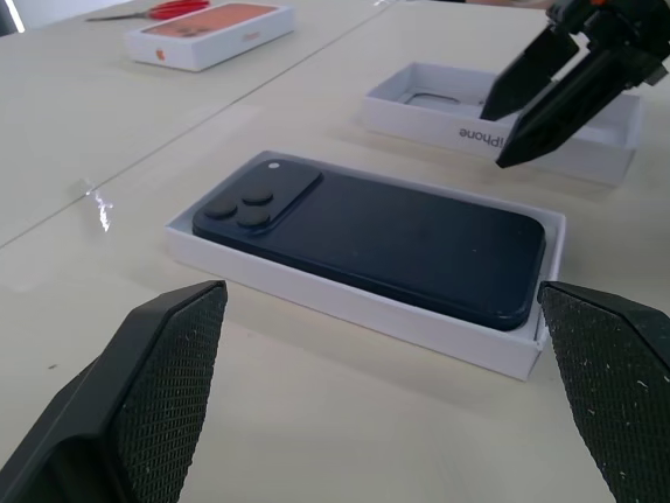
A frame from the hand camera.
Checking the point at (173,37) against the point at (657,36), the one with less depth is the point at (657,36).
The estimated depth of the white box seen at (353,311) from the camera is 19.2 cm.
Of the two, the point at (199,381) and the point at (562,113), the one nearest the camera is the point at (199,381).
When the point at (550,316) and the point at (202,103) are compared by distance to the camera, the closer is the point at (550,316).
The range from the camera to the point at (75,251) is 24.0 cm.
The distance of the point at (562,113) from the point at (657,36) is about 5.1 cm.
Going straight from the white box seen at (353,311) to the point at (199,381) covers 11.2 cm.
The vector from the point at (550,316) to the point at (173,37) has a length of 46.4 cm.
